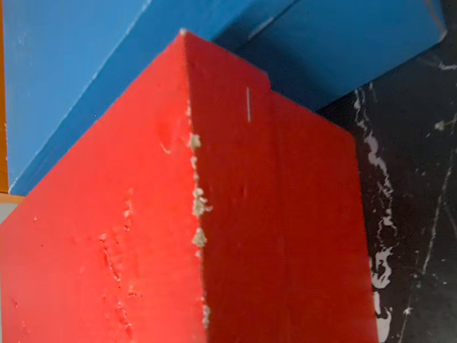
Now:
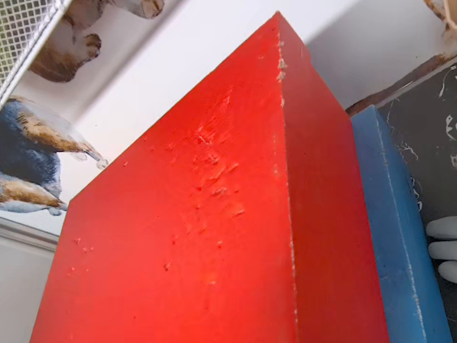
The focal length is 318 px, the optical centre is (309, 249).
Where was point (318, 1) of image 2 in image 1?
out of view
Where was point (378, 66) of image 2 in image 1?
out of view
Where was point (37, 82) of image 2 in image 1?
out of view
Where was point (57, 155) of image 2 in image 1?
out of view
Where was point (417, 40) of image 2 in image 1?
out of view
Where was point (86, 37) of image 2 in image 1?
out of view
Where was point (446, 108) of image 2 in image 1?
out of view
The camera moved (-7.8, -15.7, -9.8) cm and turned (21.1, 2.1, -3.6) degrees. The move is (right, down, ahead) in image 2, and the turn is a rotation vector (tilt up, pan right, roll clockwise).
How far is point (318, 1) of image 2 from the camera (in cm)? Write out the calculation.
Match in image 1: out of view, so can't triangulate
Depth ≈ 38.1 cm
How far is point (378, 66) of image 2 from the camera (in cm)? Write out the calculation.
Match in image 1: out of view, so can't triangulate
Depth ≈ 45.1 cm
